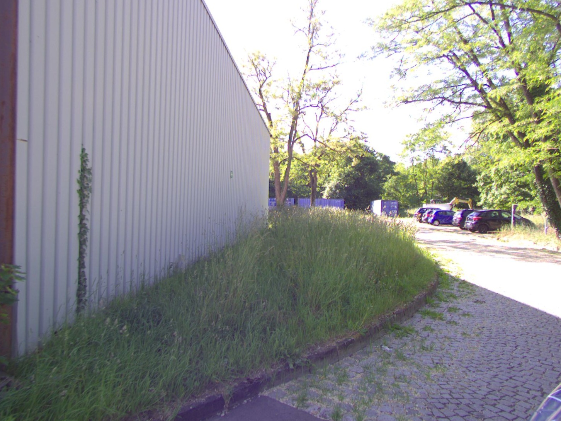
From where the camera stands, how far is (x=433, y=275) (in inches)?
331

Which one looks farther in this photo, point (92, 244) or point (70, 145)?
point (92, 244)

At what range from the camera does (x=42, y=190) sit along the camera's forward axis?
3288 mm

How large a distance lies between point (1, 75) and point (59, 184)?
1013 millimetres

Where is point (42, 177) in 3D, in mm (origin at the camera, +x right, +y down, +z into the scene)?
(-2135, -284, 3288)

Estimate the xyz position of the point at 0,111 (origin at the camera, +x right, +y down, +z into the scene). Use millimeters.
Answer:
(-2238, -764, 2897)

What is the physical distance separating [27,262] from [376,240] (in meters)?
5.63

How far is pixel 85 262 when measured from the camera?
3.93 meters

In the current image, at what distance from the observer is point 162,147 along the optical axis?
5706mm

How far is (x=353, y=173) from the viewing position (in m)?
71.9

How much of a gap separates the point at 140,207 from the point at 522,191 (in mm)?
50241

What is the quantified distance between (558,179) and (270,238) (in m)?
19.0

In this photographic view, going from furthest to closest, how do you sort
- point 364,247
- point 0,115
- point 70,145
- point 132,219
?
1. point 364,247
2. point 132,219
3. point 70,145
4. point 0,115

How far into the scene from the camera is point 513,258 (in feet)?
41.6

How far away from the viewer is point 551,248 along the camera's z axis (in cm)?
1659

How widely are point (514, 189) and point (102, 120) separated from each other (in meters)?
51.2

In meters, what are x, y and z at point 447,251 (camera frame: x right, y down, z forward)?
(6.19, 1.46, 14.77)

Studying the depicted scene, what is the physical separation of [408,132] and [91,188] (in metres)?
74.6

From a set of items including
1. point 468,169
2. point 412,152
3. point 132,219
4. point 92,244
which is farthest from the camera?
point 412,152

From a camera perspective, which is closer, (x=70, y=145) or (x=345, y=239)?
(x=70, y=145)

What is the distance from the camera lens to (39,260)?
3241mm

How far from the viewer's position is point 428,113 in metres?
24.7

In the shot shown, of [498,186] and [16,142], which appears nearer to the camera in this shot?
[16,142]
